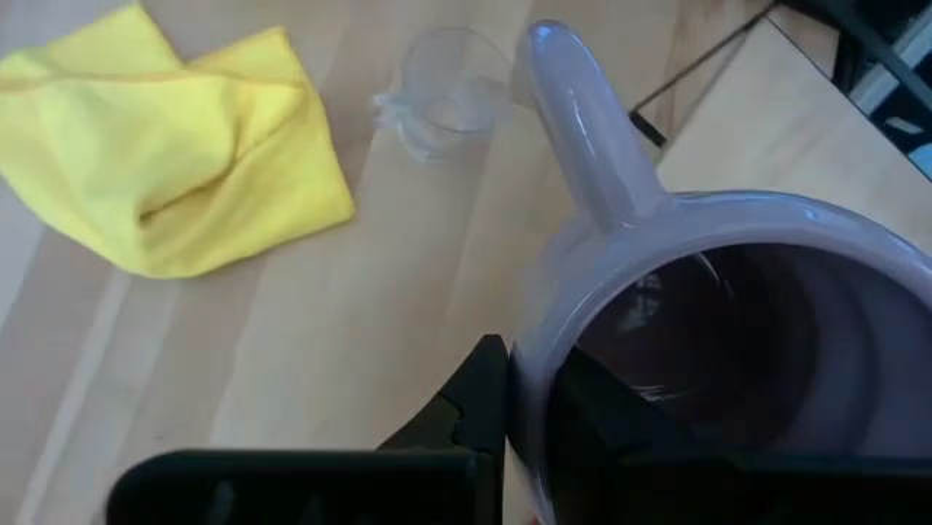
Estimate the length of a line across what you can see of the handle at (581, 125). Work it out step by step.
Real size: about 1.6 cm
Edges: (550, 142), (619, 105)
Size in pixels = sqrt((619 - 550)^2 + (142 - 105)^2) = 78 px
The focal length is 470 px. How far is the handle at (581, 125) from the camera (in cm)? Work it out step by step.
Distance = focal length * real size / size in pixels = 470 * 1.6 / 78 = 9.6 cm
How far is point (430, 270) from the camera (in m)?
0.376
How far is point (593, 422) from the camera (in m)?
0.064
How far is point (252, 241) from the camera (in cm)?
32.9
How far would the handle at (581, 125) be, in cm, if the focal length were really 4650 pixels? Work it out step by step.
Distance = focal length * real size / size in pixels = 4650 * 1.6 / 78 = 95.4 cm
